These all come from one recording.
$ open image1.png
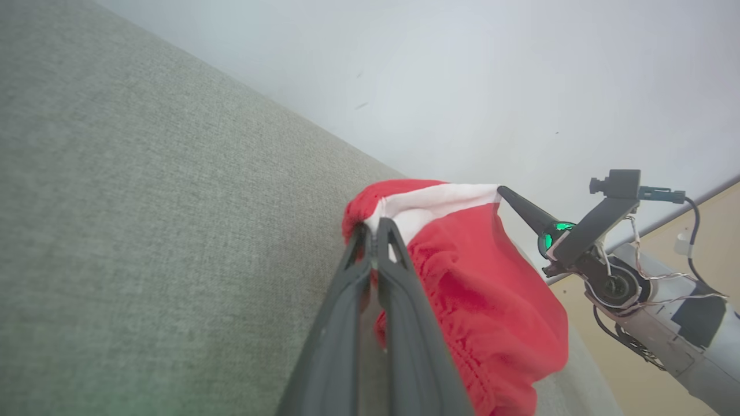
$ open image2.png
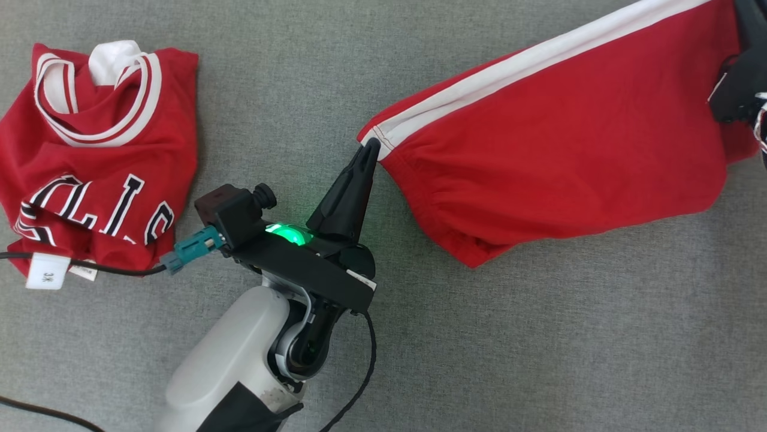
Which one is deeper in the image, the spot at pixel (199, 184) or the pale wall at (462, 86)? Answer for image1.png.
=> the pale wall at (462, 86)
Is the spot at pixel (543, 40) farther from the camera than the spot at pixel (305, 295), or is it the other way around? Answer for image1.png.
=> the spot at pixel (543, 40)
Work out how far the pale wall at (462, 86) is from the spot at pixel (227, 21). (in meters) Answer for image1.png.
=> approx. 0.348 meters
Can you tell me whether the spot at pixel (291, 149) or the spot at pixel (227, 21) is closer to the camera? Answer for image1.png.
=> the spot at pixel (291, 149)
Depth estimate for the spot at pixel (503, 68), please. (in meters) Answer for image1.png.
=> approx. 0.455 meters
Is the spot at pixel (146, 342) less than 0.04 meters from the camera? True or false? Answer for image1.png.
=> false
